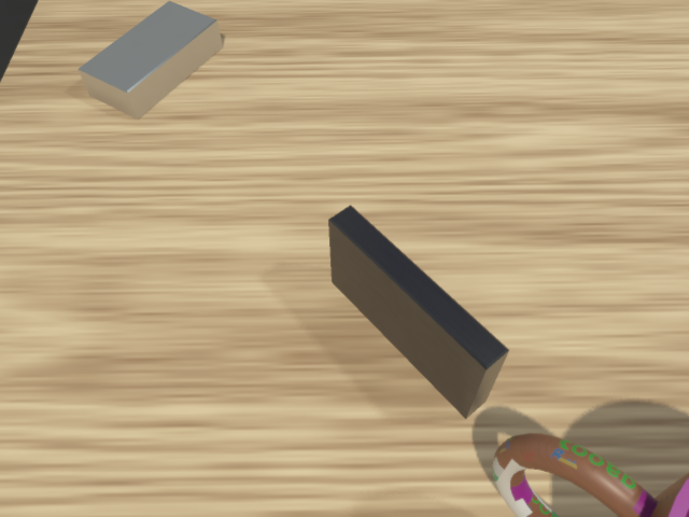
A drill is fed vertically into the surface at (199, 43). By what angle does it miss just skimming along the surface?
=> 1°
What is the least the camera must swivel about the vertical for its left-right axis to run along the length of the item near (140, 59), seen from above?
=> 58°
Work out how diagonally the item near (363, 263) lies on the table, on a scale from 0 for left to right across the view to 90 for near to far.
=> 50°
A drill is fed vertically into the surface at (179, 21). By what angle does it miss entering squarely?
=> 0°
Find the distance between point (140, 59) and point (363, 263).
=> 8 inches
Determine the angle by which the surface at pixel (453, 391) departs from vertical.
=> 0°
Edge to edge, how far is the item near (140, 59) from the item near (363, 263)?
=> 6 inches
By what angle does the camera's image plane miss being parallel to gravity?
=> 55°
